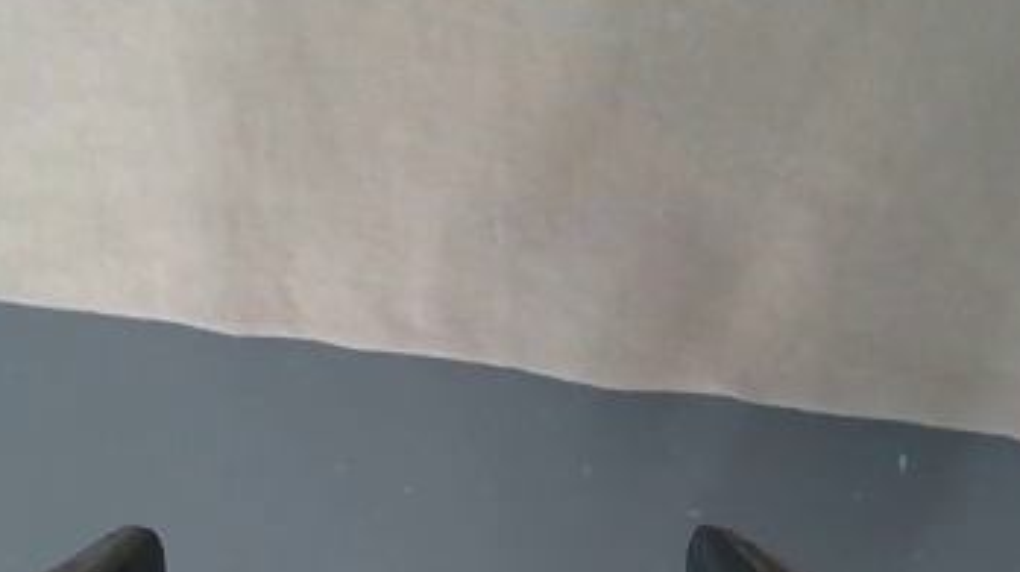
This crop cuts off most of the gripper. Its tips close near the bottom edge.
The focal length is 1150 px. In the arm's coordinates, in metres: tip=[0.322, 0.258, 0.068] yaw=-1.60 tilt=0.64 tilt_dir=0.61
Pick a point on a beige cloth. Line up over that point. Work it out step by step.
Beige cloth: pixel (839, 45)
Where the gripper would land: (555, 405)
Offset right in the image ≈ 0.039 m
Offset up in the image ≈ 0.061 m
Image right, in the arm's axes = (cos(yaw), sin(yaw)) = (cos(-1.60), sin(-1.60)) = (-0.029, -1.000)
Image up, in the arm's axes = (-sin(yaw), cos(yaw)) = (1.000, -0.029)
Move = offset right × image right + offset up × image up = 0.039 × (-0.029, -1.000) + 0.061 × (1.000, -0.029) = (0.060, -0.041) m
New position = tip + move = (0.322, 0.258) + (0.060, -0.041) = (0.382, 0.217) m
Length of the move = √(0.060² + (-0.041)²) = 0.073 m
Lined up before moving (within 0.02 m)? 0.073 ≥ 0.02, so no
